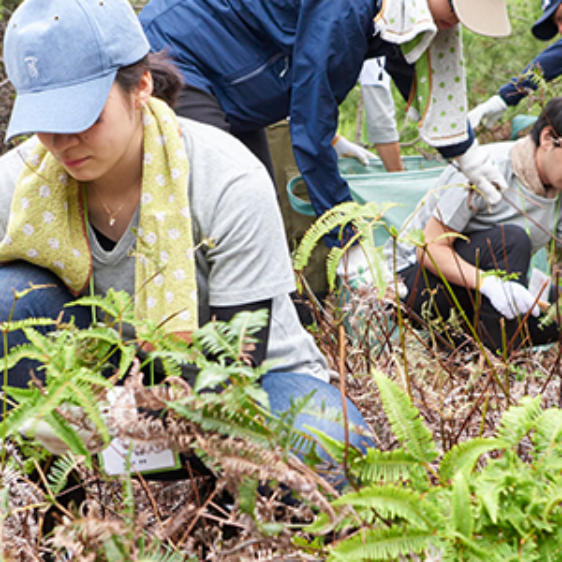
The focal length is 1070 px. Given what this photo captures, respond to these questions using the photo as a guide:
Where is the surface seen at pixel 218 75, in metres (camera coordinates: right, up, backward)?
(-0.18, 0.60, -3.11)

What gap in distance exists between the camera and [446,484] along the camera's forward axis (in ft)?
4.29

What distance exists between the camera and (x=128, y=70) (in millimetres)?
1996

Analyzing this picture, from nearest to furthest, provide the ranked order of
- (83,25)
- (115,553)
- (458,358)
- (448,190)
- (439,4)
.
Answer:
(115,553), (83,25), (458,358), (439,4), (448,190)

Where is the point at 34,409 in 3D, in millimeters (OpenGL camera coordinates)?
(-273, -141, -1194)

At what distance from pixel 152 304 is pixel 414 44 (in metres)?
1.40

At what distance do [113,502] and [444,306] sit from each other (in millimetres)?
2217

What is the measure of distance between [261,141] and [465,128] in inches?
25.9

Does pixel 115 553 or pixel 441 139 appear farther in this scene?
pixel 441 139

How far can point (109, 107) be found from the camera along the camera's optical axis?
6.39 feet

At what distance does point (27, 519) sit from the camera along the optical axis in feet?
5.08

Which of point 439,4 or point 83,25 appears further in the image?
point 439,4

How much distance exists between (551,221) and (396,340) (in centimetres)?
113

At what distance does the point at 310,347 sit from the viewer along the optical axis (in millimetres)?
2210

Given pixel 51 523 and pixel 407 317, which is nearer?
pixel 51 523

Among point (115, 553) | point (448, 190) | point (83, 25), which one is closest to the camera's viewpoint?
point (115, 553)

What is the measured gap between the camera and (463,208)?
368 cm

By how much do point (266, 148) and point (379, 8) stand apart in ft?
2.38

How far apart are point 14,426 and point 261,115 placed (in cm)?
218

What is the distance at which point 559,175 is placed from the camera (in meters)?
3.67

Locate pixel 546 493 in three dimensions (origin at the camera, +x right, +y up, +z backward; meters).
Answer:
(0.30, -0.24, -1.24)

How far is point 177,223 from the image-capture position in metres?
2.01

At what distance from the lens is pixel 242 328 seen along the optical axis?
4.01 ft
